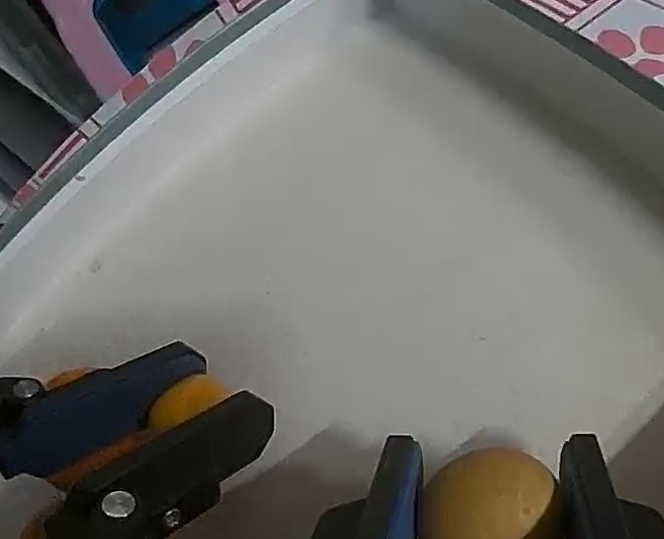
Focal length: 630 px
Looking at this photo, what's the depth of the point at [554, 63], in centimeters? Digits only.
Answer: 16.3
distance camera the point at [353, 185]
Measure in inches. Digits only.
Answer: 7.8
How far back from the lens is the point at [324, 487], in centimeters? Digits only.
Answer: 15.5
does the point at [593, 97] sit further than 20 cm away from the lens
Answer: No.
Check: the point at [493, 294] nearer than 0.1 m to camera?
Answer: No.
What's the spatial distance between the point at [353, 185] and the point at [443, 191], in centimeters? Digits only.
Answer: 3.0
